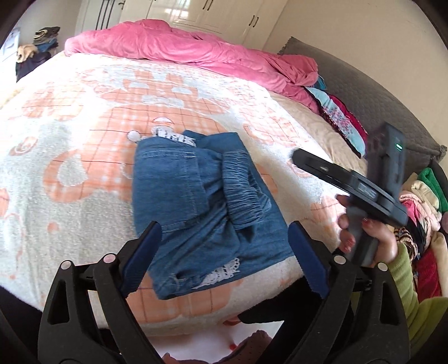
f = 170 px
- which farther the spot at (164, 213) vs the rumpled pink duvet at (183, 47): rumpled pink duvet at (183, 47)
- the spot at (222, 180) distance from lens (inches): 8
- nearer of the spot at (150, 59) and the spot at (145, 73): spot at (145, 73)
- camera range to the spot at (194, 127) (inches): 13
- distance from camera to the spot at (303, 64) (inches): 40
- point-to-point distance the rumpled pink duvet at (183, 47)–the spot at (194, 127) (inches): 24
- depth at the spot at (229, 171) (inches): 8
